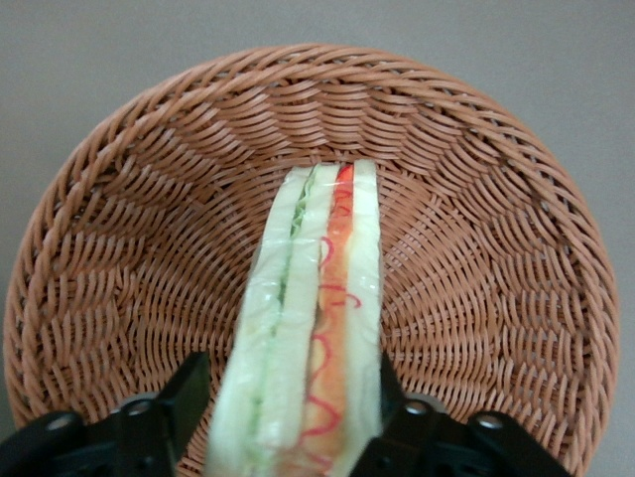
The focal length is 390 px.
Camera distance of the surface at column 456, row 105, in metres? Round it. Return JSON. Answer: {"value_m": 0.16}
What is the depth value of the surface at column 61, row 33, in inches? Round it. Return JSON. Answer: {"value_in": 8}
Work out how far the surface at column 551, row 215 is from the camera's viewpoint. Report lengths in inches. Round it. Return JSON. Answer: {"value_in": 7}
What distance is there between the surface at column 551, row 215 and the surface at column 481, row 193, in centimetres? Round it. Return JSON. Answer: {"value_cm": 3}
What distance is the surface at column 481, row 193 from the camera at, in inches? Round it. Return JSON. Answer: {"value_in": 8}
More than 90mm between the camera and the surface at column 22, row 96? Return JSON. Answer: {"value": true}
